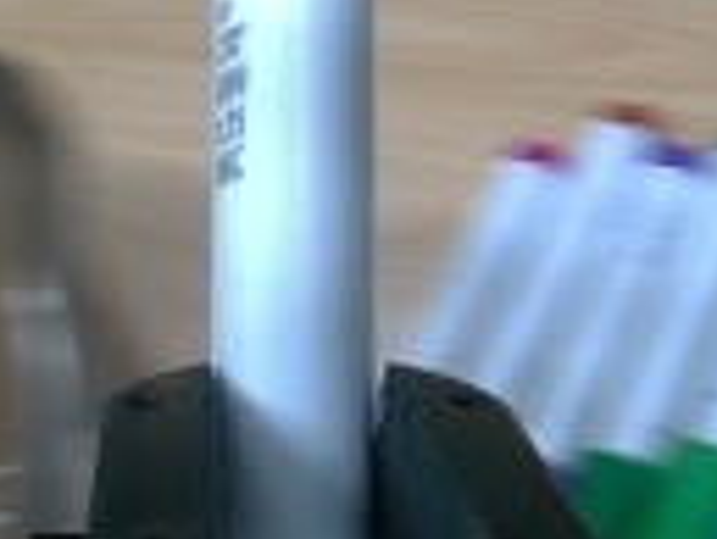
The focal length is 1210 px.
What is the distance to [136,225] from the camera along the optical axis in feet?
1.18

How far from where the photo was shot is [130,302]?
34.4 centimetres

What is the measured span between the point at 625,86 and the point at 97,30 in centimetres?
17.4

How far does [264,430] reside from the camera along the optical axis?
0.10 m

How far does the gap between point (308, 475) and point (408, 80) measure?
0.27 metres

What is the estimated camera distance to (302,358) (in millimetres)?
100

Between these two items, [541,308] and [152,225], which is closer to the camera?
[541,308]

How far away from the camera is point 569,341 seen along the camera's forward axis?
286mm

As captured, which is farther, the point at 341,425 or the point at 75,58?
the point at 75,58

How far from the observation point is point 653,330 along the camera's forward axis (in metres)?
0.28

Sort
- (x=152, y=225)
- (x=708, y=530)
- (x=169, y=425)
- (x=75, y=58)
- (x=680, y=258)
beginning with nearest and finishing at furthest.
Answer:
(x=169, y=425) → (x=708, y=530) → (x=680, y=258) → (x=152, y=225) → (x=75, y=58)

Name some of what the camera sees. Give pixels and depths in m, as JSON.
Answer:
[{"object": "orange marker", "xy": [291, 258], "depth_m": 0.103}]

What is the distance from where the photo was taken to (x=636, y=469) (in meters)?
0.27

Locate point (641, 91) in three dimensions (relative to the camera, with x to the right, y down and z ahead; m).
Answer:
(0.071, -0.045, 0.334)

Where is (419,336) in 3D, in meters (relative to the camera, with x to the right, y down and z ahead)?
(0.014, 0.017, 0.297)

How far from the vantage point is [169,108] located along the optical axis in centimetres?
37.9

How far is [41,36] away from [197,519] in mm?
361

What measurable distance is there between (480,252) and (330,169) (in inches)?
7.88
